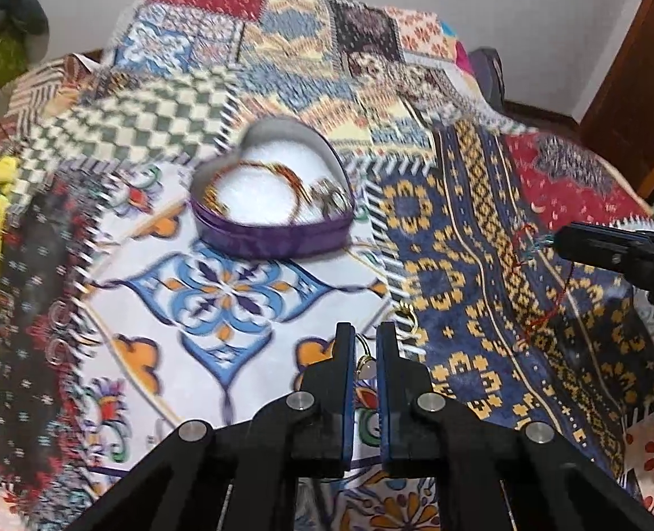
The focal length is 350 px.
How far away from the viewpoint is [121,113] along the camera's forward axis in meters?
0.236

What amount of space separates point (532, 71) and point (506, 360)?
6.531ft

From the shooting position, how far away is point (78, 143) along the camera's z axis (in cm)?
21.7

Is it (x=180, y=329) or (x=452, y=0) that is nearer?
(x=180, y=329)

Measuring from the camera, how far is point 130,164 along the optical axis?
0.231 metres

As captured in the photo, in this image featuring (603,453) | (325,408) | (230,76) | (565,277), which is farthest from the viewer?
(230,76)

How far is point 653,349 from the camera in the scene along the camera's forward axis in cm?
16.2

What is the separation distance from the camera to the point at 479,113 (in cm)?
50.3

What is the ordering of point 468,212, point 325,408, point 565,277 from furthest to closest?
1. point 468,212
2. point 565,277
3. point 325,408

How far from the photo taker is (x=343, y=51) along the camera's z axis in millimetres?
553

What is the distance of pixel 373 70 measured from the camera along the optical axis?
0.550 meters

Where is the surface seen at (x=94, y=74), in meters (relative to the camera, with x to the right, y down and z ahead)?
(-0.371, -0.280, 0.387)

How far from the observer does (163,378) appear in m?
0.150

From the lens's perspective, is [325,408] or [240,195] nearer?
[325,408]

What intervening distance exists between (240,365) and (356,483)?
0.253 ft

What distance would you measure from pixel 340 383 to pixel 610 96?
232.1 cm

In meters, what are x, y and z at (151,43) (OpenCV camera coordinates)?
(-0.294, -0.344, 0.421)

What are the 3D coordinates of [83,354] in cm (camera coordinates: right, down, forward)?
(-14.0, 5.2, 15.8)

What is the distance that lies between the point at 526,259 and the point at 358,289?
0.482ft

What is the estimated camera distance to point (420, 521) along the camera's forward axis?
117 mm

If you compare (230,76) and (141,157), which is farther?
(230,76)

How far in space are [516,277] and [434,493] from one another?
0.566 ft

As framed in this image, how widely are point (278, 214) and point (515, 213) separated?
210 mm
